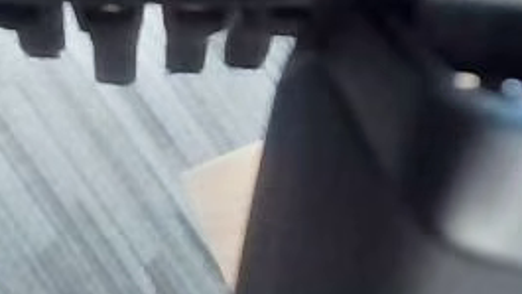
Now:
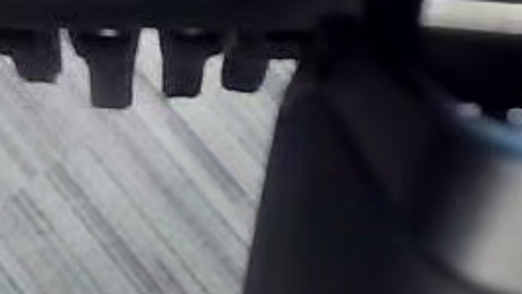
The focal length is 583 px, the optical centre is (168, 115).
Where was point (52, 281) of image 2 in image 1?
out of view
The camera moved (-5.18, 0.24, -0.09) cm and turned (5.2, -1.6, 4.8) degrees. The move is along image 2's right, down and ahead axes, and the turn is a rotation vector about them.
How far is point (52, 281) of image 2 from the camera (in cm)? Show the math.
Same point in image 1: out of view, so can't triangulate
Estimated depth: about 53.4 cm
